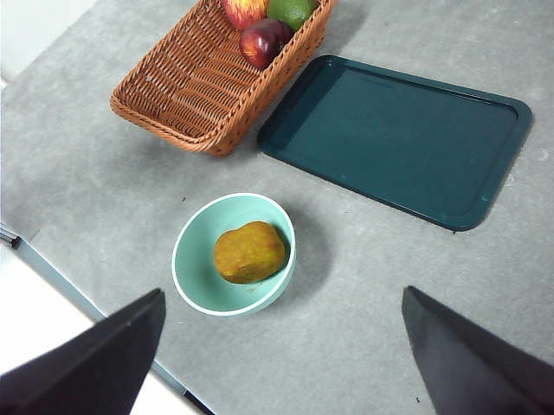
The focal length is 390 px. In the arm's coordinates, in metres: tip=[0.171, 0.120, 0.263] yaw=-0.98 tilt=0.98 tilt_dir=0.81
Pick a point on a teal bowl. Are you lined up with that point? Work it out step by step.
Teal bowl: at (214, 296)
Spot straight below the gripper: (373, 397)
Error right in the picture ≈ -0.134 m
Error up in the picture ≈ 0.085 m
Picture right, in the arm's axes = (cos(yaw), sin(yaw)) = (cos(-0.98), sin(-0.98)) = (0.557, -0.830)
Picture up, in the arm's axes = (-sin(yaw), cos(yaw)) = (0.830, 0.557)
Move = error right × picture right + error up × picture up = -0.134 × (0.557, -0.830) + 0.085 × (0.830, 0.557) = (-0.004, 0.159) m
Goal = tip + move = (0.171, 0.120) + (-0.004, 0.159) = (0.167, 0.279) m
Distance to move = √((-0.004)² + 0.159²) = 0.159 m
Lined up (within 0.02 m)? 0.159 ≥ 0.02, so no
